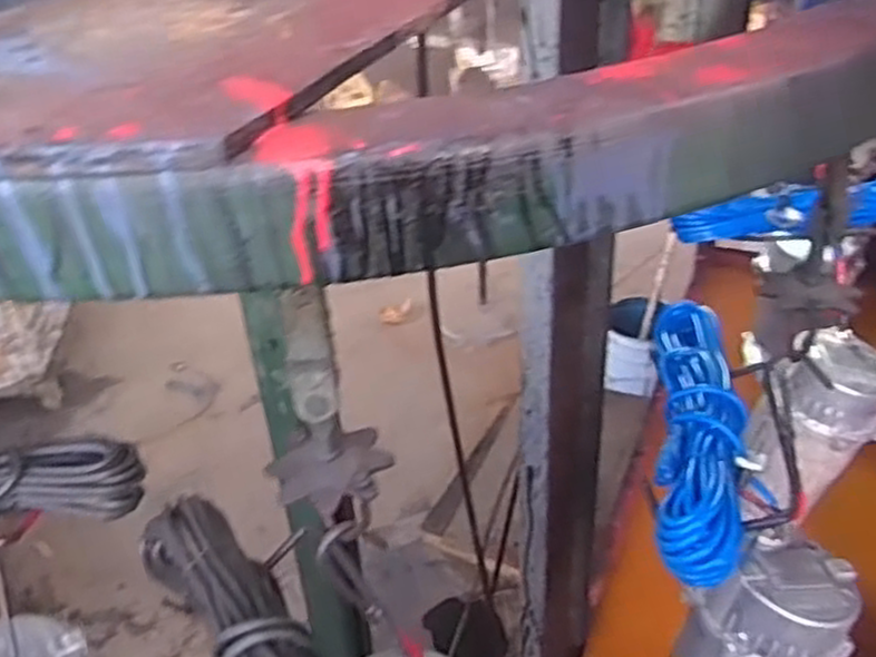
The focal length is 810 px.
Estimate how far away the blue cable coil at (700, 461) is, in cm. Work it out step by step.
Endpoints: (700, 304), (702, 587)
Actual size ≈ 25.5 cm
Size in the image = √((702 - 700)² + (587 - 304)²) = 283 px
Depth = focal length · actual size / size in the image = 810 · 25.5 / 283 = 73.0 cm
